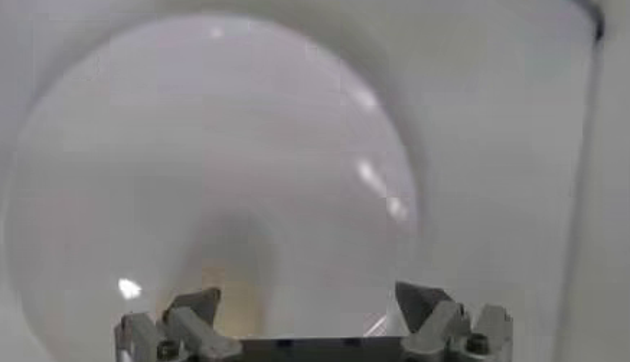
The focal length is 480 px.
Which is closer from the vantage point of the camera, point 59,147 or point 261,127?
point 59,147

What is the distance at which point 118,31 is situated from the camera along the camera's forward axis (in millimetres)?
382

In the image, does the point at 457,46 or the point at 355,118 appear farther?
the point at 457,46

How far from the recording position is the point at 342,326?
1.293ft

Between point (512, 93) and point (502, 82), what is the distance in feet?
0.044

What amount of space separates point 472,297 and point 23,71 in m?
0.419

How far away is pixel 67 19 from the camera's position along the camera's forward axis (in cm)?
37.4

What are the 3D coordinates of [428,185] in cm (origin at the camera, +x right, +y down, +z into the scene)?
(10.1, 0.4, 42.5)

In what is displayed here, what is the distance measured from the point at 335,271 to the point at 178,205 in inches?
5.51

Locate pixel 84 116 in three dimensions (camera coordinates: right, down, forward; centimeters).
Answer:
(-17.5, -4.9, 35.4)

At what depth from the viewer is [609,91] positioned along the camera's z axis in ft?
1.487

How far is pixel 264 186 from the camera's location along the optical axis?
0.393 meters

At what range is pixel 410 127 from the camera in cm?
42.6

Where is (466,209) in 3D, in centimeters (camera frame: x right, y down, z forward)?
(13.5, 2.6, 43.0)

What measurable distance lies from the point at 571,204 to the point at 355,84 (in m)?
0.237

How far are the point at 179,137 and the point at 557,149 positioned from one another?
34.4cm

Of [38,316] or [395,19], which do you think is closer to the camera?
[38,316]

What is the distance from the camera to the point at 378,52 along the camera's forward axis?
42.5cm

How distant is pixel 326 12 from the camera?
419 mm

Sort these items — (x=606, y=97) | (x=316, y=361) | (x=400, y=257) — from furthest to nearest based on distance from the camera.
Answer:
(x=606, y=97)
(x=400, y=257)
(x=316, y=361)

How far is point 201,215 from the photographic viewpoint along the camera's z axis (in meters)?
0.381

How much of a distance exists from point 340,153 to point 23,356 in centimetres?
29.4

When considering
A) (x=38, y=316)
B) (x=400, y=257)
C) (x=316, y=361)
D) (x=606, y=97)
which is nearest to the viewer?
(x=316, y=361)
